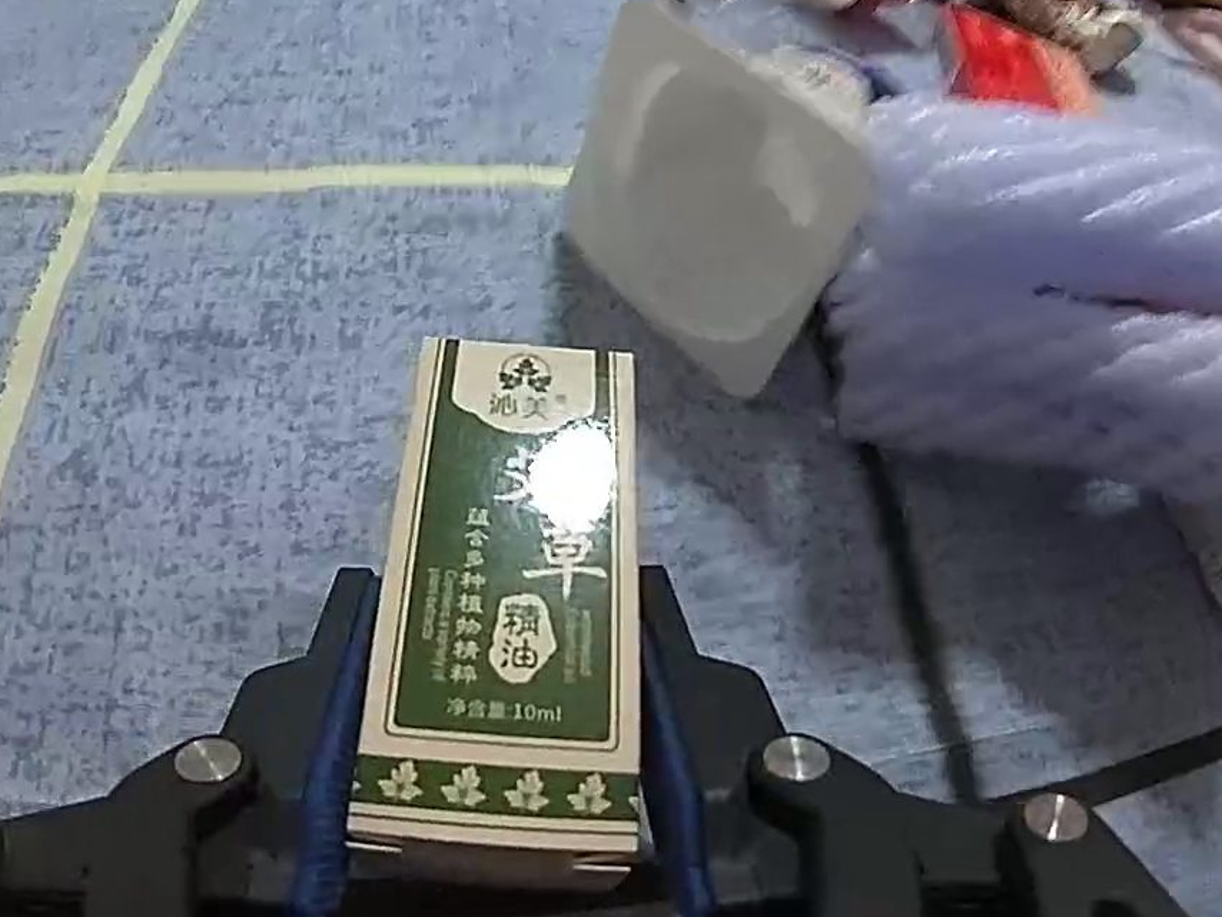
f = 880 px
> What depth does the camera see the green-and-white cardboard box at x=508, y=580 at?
9.8 centimetres
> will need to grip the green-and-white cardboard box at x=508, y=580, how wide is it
2.9 centimetres
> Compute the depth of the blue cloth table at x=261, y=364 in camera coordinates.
16.4 centimetres
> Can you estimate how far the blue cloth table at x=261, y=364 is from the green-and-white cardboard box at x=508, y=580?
8.5 centimetres
